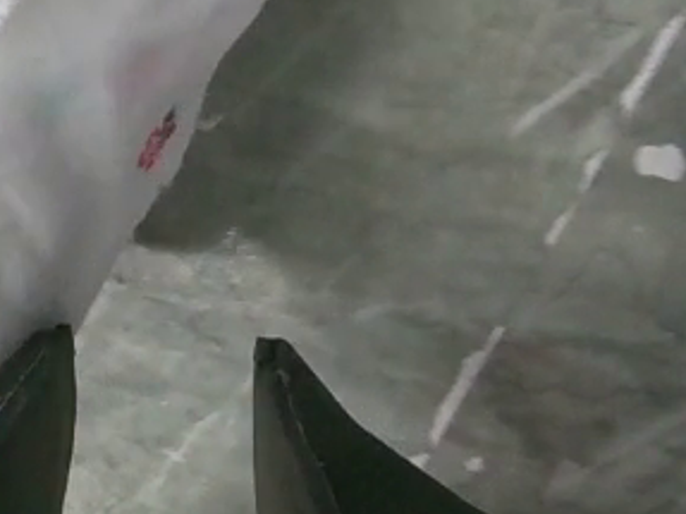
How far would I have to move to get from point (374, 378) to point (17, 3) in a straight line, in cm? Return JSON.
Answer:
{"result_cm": 11.1}
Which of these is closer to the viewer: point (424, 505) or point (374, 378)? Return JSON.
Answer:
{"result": "point (424, 505)"}
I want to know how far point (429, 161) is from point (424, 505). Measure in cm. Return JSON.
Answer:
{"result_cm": 9.9}
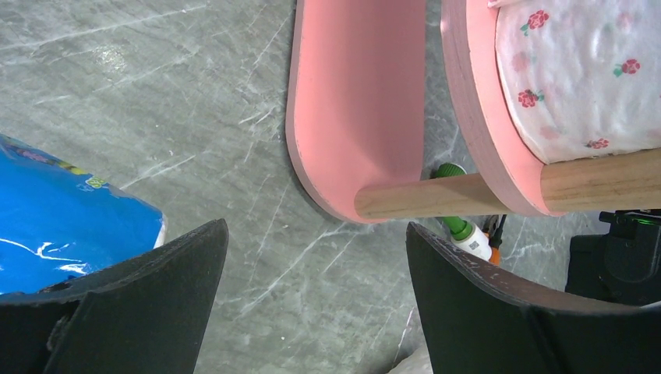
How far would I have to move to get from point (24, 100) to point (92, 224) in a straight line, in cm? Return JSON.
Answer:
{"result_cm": 13.0}
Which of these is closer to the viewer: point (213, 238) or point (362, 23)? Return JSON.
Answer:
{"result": "point (213, 238)"}
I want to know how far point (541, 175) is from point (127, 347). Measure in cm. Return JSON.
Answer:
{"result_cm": 21.2}
